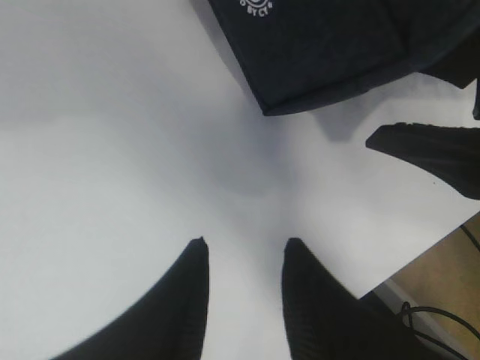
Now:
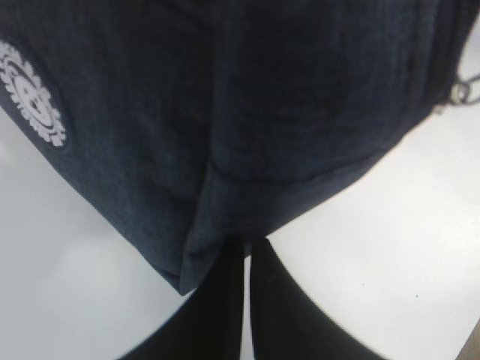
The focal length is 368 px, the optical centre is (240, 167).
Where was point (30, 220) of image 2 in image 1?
[163, 38]
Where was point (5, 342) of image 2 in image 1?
[131, 123]
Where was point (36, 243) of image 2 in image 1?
[164, 58]
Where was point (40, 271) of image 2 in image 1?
[164, 81]
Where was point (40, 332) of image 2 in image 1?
[157, 125]
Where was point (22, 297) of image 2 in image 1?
[149, 95]
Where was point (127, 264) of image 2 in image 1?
[226, 97]
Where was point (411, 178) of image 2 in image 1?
[455, 103]
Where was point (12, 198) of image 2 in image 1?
[152, 15]
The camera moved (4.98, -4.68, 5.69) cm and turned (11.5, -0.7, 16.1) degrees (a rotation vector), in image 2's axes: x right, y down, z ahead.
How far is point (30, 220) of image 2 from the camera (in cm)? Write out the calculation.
Match in image 1: (163, 38)
Lens distortion: small
With the camera's turn undone = (163, 38) rotated by (-11.5, 0.7, -16.1) degrees = (150, 140)
Shift in x = 150 − 30 = 120 px
Pixels from centre = 150 − 240 = -90 px
Depth = (focal length × move right − pixels from centre × move ahead) / shift = (368 × 4.98 − (-90) × 5.69) / 120 = (1832.64 − (-512.1)) / 120 = 2344.74 / 120 = 19.5 cm
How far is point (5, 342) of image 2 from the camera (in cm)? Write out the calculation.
Match in image 1: (131, 123)
Lens distortion: small
With the camera's turn undone = (131, 123) rotated by (-11.5, 0.7, -16.1) degrees = (138, 228)
Shift in x = 138 − 5 = 133 px
Pixels from centre = 138 − 240 = -102 px
Depth = (focal length × move right − pixels from centre × move ahead) / shift = (368 × 4.98 − (-102) × 5.69) / 133 = (1832.64 − (-580.38)) / 133 = 2413.02 / 133 = 18.1 cm
